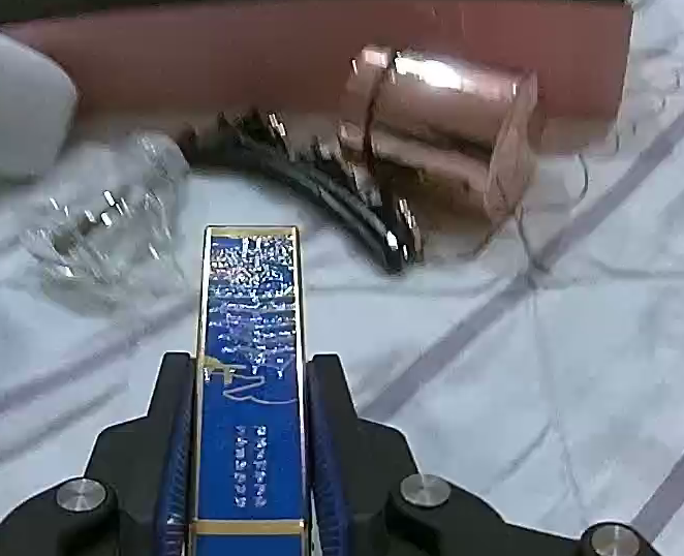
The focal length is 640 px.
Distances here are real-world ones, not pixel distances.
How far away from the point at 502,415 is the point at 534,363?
0.02 metres

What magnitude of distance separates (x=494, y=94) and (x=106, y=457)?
130 millimetres

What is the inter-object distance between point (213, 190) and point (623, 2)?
150 mm

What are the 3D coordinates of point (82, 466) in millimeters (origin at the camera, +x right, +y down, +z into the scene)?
(-60, 46, 139)

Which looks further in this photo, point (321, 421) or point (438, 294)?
point (438, 294)

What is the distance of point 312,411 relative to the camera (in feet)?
0.34

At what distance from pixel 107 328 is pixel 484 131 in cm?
11.5

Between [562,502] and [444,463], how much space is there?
2.8 centimetres

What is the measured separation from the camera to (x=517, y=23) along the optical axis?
0.19 m

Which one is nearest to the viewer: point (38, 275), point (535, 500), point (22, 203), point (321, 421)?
point (321, 421)

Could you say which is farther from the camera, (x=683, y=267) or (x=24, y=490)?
(x=683, y=267)

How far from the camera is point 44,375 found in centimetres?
15.7

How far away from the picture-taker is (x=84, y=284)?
0.18 m

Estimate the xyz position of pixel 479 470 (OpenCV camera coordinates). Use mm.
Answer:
(31, 42, 133)

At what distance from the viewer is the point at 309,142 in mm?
215

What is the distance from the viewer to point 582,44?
0.19 metres

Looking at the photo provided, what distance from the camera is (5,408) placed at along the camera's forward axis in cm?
15.0

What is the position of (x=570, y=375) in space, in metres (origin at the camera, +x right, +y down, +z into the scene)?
(0.056, 0.024, 0.146)

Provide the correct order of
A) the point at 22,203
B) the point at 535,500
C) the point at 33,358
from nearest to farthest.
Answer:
1. the point at 535,500
2. the point at 33,358
3. the point at 22,203

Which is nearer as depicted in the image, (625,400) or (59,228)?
(625,400)

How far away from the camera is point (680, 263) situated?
6.40 inches

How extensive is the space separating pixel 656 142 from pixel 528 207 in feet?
0.19

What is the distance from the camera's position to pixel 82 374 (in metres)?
0.16
